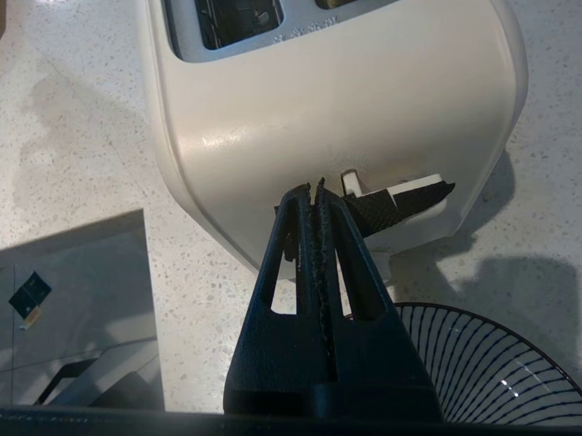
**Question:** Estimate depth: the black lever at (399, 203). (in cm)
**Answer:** 12.6 cm.

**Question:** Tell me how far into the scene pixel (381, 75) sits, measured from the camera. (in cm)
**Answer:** 12.0 cm.

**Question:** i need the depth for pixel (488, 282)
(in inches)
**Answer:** 10.0 in.

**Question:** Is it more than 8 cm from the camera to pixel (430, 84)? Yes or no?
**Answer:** Yes.

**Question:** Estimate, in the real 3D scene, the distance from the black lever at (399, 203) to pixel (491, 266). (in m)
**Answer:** 0.164 m.

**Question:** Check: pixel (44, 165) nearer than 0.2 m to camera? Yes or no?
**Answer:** No.

